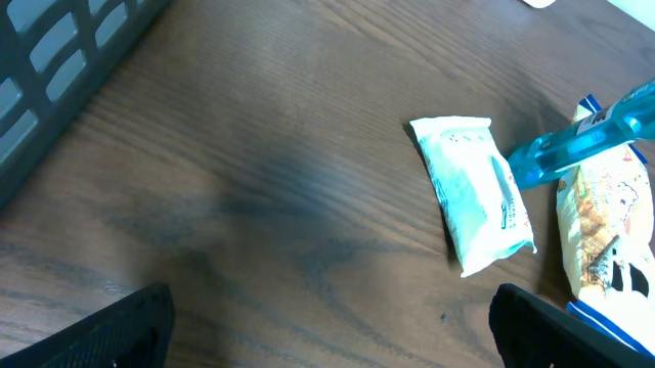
Advance the TCP 30 centimeters along its approach direction: would it remain short of the white wipes pack at pixel column 472, row 178? (Y/N)

N.

aim check on the white wipes pack at pixel column 472, row 178, tolerance 4.4 centimeters
(Y/N)

N.

